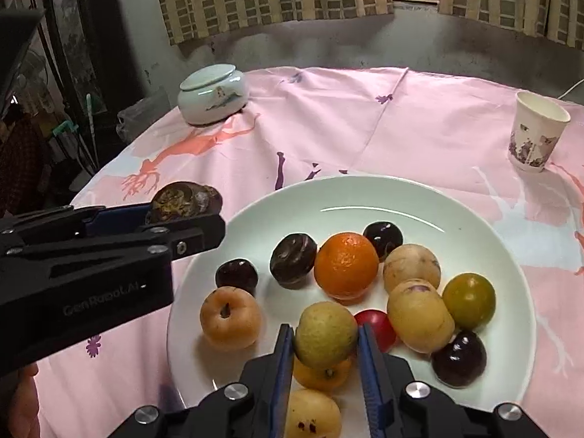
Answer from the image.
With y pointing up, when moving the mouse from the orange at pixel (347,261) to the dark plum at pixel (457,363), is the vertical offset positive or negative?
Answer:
negative
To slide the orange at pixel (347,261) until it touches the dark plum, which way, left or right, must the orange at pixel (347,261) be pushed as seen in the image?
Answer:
right
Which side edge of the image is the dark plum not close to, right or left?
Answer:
left
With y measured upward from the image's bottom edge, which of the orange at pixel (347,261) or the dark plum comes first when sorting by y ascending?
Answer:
the dark plum
